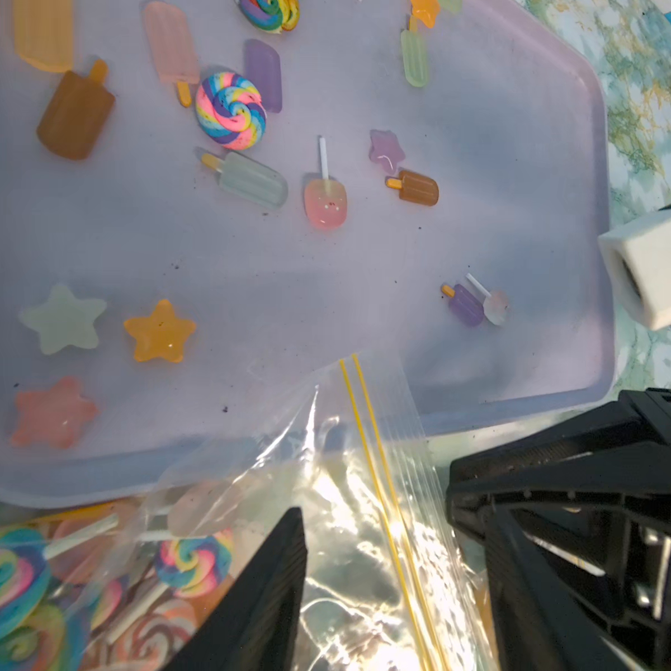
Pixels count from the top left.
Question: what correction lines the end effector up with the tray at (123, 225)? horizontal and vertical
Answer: 9.9 cm left, then 5.3 cm up

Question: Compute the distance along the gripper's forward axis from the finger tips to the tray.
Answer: 7.7 cm

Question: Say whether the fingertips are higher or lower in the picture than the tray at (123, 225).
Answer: lower

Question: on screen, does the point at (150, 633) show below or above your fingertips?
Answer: below

